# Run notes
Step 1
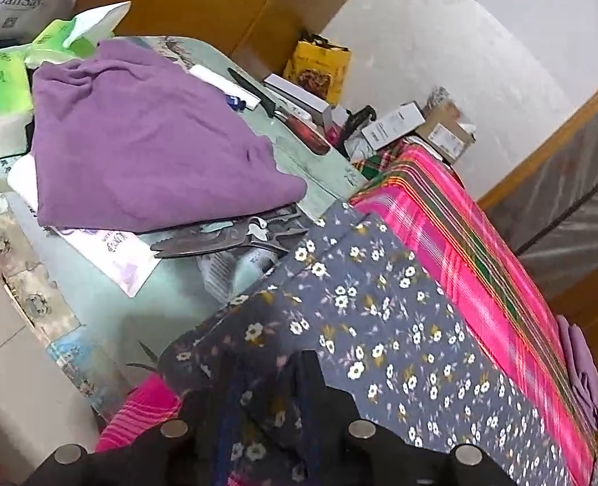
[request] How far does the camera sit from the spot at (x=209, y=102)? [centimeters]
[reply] 39.2 centimetres
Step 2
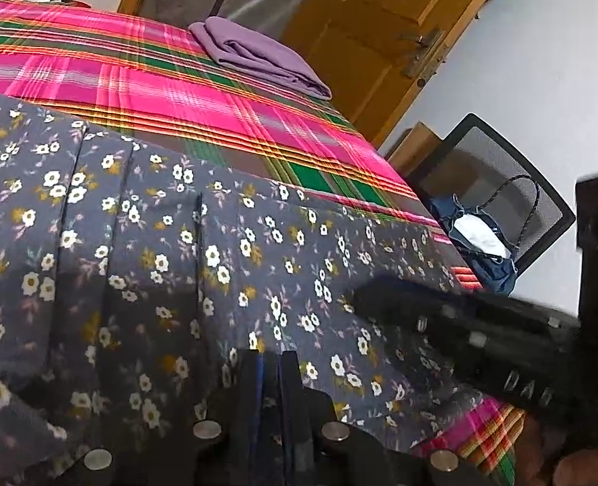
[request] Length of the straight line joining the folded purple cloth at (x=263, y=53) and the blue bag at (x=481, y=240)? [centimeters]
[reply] 63.2 centimetres
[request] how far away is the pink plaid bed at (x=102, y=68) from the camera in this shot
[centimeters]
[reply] 27.2 centimetres
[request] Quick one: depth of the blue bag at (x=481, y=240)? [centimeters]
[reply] 77.0 centimetres
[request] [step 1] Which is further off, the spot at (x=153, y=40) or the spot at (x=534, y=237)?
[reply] the spot at (x=534, y=237)
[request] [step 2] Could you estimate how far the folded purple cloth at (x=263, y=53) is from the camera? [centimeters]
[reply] 49.8 centimetres
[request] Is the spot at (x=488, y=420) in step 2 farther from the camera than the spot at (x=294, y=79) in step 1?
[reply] no
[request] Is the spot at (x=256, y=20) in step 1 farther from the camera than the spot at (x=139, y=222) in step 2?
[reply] yes
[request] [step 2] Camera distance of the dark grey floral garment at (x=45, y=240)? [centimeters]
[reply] 9.6 centimetres
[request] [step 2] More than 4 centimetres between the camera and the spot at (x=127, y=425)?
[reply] yes
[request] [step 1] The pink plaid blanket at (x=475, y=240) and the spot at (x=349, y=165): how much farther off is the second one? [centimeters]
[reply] 18.1 centimetres
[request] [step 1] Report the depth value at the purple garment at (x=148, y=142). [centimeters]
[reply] 30.3 centimetres
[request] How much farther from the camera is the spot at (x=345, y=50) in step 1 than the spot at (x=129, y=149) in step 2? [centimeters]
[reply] 109.5 centimetres
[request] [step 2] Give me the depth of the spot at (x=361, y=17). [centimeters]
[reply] 111.6 centimetres
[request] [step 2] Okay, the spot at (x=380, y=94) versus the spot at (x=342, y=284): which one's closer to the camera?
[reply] the spot at (x=342, y=284)
